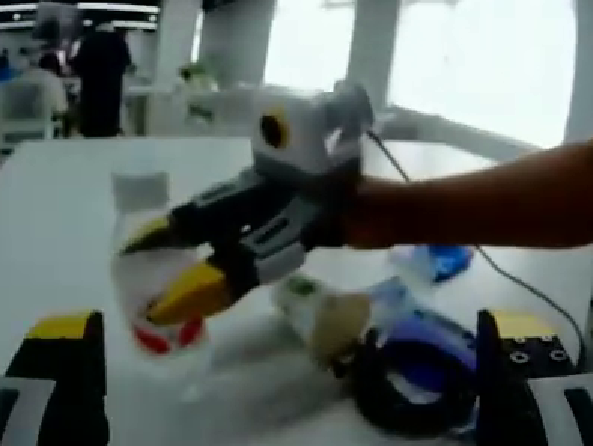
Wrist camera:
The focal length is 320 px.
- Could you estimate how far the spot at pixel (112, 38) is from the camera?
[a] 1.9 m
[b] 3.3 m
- [a] 1.9 m
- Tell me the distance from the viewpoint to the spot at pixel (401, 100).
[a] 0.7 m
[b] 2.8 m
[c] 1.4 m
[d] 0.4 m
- [b] 2.8 m
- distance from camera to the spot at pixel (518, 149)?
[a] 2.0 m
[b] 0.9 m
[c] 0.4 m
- [a] 2.0 m
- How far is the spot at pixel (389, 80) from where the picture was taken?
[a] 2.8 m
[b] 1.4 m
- [a] 2.8 m
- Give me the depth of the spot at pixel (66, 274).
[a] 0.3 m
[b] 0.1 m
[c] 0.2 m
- [a] 0.3 m
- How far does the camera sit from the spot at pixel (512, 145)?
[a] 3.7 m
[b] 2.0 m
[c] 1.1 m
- [b] 2.0 m
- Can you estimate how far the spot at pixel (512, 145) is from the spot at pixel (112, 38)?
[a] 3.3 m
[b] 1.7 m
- [a] 3.3 m
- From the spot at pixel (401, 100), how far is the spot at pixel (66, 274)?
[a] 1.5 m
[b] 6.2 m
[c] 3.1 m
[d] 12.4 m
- [c] 3.1 m
